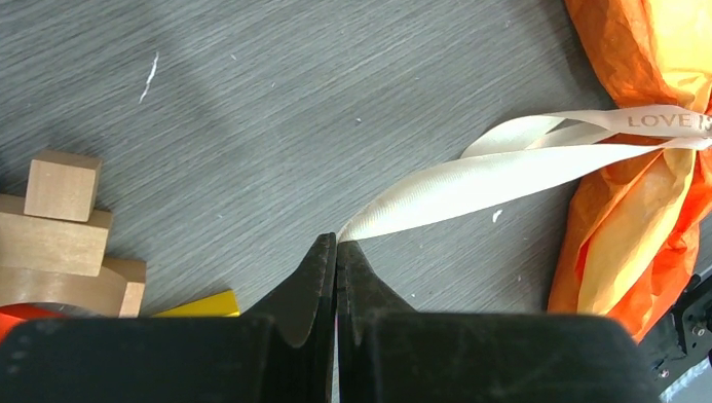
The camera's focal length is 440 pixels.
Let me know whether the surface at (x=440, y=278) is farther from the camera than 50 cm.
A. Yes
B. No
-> B.
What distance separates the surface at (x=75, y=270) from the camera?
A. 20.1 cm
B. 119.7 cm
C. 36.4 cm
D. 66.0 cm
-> A.
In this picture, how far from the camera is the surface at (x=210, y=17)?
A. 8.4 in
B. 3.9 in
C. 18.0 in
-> A.
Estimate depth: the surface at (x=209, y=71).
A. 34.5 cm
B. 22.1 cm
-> B.
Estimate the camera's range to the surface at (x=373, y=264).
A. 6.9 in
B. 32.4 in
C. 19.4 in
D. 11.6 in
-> D.
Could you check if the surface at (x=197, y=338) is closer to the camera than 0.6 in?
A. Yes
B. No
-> B.
